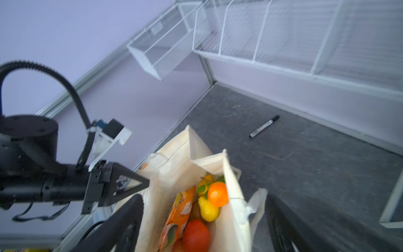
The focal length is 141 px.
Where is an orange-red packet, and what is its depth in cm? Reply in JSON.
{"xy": [180, 215], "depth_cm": 36.3}
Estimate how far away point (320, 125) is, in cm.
48.5
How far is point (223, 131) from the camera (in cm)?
61.9
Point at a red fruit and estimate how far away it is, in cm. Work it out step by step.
Position in the image: (195, 237)
Endpoints: (183, 235), (210, 235)
Span in pixels = 210 - 183 = 27 px
Real span ≈ 7.0 cm
Distance = focal length · real span / span in pixels = 141 · 7.0 / 27 = 36.6 cm
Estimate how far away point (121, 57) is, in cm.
50.2
